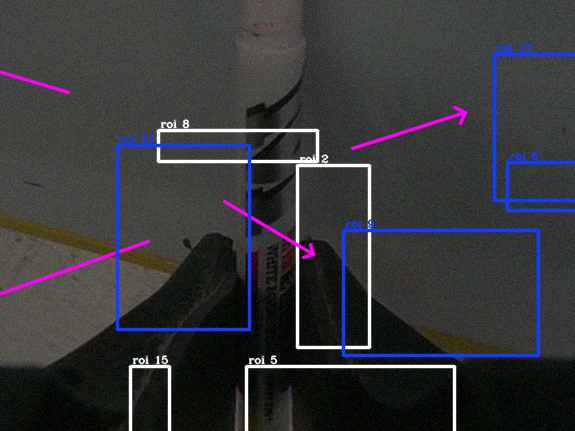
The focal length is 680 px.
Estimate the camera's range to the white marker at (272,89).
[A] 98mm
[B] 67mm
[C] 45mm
[A]

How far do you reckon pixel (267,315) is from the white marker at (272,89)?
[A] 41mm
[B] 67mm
[A]

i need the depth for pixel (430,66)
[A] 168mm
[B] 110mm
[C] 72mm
[B]

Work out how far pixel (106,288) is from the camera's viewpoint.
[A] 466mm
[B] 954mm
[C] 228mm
[C]

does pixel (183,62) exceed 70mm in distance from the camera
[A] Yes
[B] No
[A]

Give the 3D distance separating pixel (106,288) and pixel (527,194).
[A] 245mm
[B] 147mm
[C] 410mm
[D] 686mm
[B]

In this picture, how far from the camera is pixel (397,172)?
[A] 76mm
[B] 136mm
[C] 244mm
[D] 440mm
[B]

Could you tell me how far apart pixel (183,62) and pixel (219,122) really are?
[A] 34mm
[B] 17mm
[B]

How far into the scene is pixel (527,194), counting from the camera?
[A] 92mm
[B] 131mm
[B]

